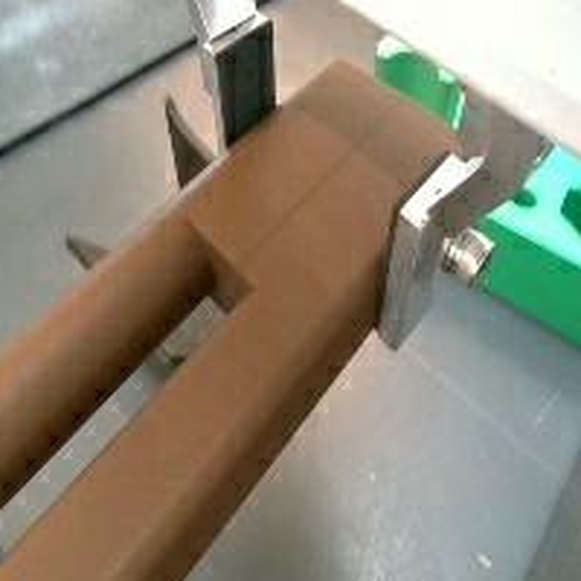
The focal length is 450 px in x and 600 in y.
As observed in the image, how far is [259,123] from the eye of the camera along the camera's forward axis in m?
0.152

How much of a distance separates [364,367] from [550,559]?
0.444ft

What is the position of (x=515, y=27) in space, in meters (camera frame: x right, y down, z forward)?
(0.033, -0.029, 0.068)

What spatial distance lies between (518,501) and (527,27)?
25.1cm

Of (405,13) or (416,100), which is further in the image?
(416,100)

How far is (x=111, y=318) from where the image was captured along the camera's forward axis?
0.121 m

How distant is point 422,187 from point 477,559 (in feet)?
0.662

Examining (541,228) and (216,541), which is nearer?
(216,541)

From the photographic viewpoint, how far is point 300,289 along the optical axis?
118mm

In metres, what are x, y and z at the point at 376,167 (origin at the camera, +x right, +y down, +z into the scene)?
(0.026, -0.028, 0.140)

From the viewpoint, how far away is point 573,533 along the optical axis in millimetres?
233

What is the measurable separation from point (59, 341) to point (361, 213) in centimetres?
8.5

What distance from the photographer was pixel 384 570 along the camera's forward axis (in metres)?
0.242

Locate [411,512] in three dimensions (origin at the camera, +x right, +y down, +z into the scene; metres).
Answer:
(0.070, 0.098, 0.259)

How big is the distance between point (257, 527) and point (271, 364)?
0.568 ft

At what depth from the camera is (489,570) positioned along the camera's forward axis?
0.241m

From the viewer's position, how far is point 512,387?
302mm

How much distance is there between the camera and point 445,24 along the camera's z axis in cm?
7.6

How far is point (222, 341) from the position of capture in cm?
11.2

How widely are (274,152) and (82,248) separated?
230 mm

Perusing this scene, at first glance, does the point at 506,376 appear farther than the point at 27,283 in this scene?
No

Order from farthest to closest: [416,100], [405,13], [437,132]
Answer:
[416,100]
[437,132]
[405,13]

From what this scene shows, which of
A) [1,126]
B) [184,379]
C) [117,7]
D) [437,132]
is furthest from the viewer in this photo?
[117,7]
